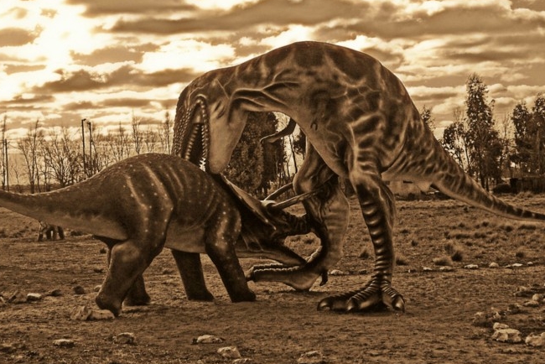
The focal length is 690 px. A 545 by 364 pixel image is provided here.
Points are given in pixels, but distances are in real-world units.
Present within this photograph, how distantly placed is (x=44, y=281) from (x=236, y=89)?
16.7 feet

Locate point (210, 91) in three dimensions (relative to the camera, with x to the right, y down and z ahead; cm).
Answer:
(-76, -112, 842)

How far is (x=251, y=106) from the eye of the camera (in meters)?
8.29

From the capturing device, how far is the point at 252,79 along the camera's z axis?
8199 mm

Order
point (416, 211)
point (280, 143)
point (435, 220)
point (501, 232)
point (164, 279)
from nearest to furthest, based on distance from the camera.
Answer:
point (164, 279) < point (501, 232) < point (435, 220) < point (416, 211) < point (280, 143)

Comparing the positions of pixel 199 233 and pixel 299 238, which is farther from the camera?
pixel 299 238

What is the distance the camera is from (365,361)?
5304 millimetres

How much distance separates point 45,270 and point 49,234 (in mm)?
11165

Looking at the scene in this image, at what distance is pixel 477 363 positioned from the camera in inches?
205

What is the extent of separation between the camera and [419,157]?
8.52 meters

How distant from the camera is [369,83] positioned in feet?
25.8

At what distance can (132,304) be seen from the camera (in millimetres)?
8123

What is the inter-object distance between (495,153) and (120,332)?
50223 mm

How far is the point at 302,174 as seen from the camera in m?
8.99

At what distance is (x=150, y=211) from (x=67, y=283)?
4.40 meters

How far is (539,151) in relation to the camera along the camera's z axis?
158 ft

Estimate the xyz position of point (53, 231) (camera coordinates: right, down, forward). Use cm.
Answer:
(-761, 170, 2371)

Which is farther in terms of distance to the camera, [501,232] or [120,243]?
[501,232]

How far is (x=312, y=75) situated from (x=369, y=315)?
2.76m

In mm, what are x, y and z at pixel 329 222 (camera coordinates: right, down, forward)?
(740, 524, 8891)

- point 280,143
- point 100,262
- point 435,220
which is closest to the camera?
point 100,262

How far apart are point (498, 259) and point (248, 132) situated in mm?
24797

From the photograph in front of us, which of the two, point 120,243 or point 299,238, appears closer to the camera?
point 120,243
